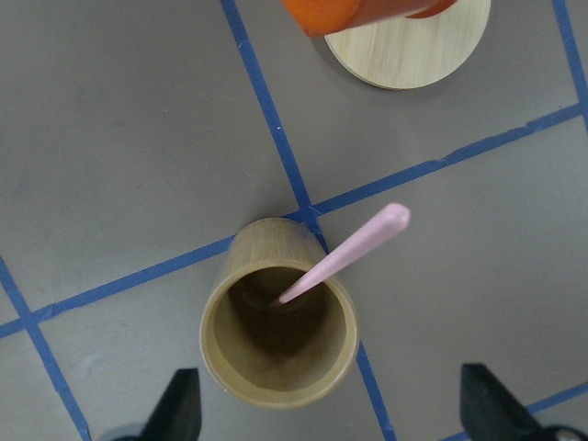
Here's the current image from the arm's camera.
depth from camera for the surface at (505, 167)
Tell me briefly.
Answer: Maybe 13.5 inches.
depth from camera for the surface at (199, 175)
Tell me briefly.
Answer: Maybe 12.9 inches.
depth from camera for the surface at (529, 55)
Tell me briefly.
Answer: Maybe 13.0 inches.
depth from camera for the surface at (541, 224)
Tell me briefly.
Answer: Maybe 13.9 inches.
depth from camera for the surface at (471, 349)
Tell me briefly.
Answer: Maybe 14.4 inches.
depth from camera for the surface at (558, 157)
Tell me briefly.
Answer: Maybe 13.5 inches.
